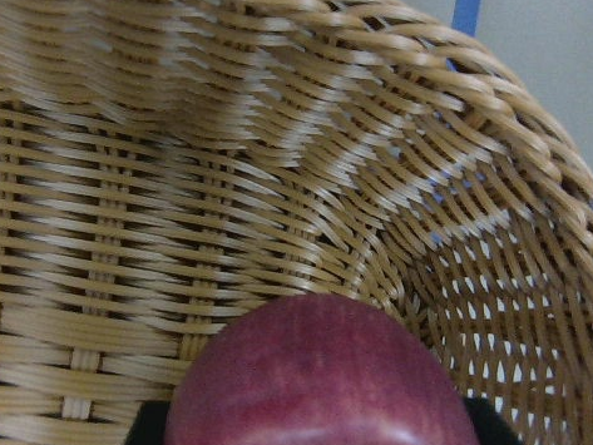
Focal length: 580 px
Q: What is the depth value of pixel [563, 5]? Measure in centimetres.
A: Looks like 23.7 centimetres.
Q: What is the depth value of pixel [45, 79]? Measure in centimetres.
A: Looks like 17.2 centimetres.
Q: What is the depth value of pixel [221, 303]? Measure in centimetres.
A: Looks like 20.1 centimetres.
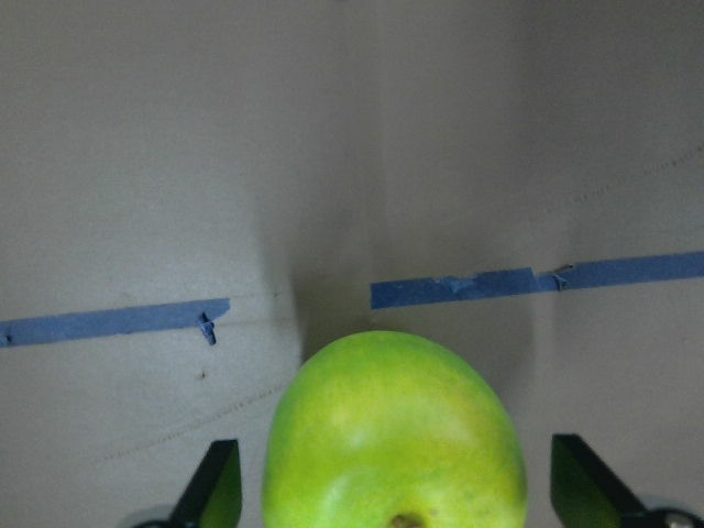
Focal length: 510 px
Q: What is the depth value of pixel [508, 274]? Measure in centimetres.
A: Looks like 18.4 centimetres.
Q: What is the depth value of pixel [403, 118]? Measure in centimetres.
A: Looks like 16.9 centimetres.
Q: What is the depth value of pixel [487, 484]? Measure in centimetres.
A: Looks like 13.1 centimetres.
